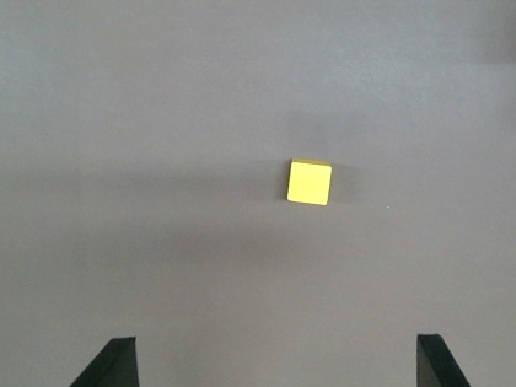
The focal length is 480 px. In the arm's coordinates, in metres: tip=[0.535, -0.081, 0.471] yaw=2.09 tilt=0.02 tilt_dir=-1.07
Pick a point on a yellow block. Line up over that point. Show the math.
Yellow block: at (310, 176)
Going straight down, the gripper lands at: (304, 179)
Offset right in the picture ≈ 0.007 m
Offset up in the picture ≈ 0.005 m
Picture right, in the arm's axes = (cos(yaw), sin(yaw)) = (cos(2.09), sin(2.09)) = (-0.496, 0.868)
Picture up, in the arm's axes = (-sin(yaw), cos(yaw)) = (-0.868, -0.496)
Move = offset right · picture right + offset up · picture up = 0.007 · (-0.496, 0.868) + 0.005 · (-0.868, -0.496) = (-0.008, 0.004) m
Target = tip + move = (0.535, -0.081) + (-0.008, 0.004) = (0.527, -0.077) m
Length of the move = √((-0.008)² + 0.004²) = 0.009 m
Lined up to begin with (within 0.02 m)? 0.009 < 0.02, so yes
